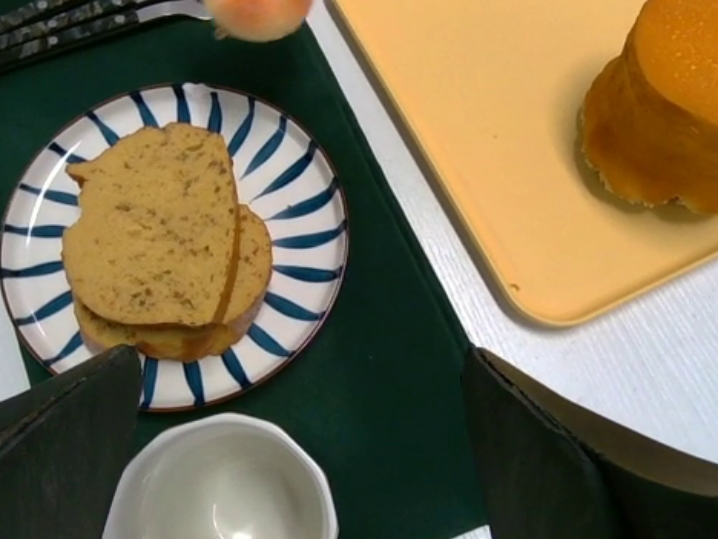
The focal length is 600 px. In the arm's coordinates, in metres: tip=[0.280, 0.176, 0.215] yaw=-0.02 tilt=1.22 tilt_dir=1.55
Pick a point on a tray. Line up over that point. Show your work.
Tray: at (484, 23)
Where the gripper would land: (310, 436)
Error right in the picture ≈ 0.114 m
Error up in the picture ≈ 0.276 m
Picture right, in the arm's axes = (cos(yaw), sin(yaw)) = (cos(-0.02), sin(-0.02)) = (1.000, -0.020)
Picture up, in the arm's axes = (-sin(yaw), cos(yaw)) = (0.020, 1.000)
Move = error right × picture right + error up × picture up = 0.114 × (1.000, -0.020) + 0.276 × (0.020, 1.000) = (0.120, 0.274) m
Goal = tip + move = (0.280, 0.176) + (0.120, 0.274) = (0.400, 0.450) m
Length of the move = √(0.120² + 0.274²) = 0.299 m
Lined up before moving (within 0.02 m)? 0.299 ≥ 0.02, so no
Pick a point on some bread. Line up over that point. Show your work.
Bread: at (701, 112)
Where the gripper would land: (310, 436)
Error right in the picture ≈ 0.191 m
Error up in the picture ≈ 0.149 m
Picture right, in the arm's axes = (cos(yaw), sin(yaw)) = (cos(-0.02), sin(-0.02)) = (1.000, -0.020)
Picture up, in the arm's axes = (-sin(yaw), cos(yaw)) = (0.020, 1.000)
Move = error right × picture right + error up × picture up = 0.191 × (1.000, -0.020) + 0.149 × (0.020, 1.000) = (0.194, 0.145) m
Goal = tip + move = (0.280, 0.176) + (0.194, 0.145) = (0.474, 0.321) m
Length of the move = √(0.194² + 0.145²) = 0.242 m
Lined up before moving (within 0.02 m)? 0.242 ≥ 0.02, so no
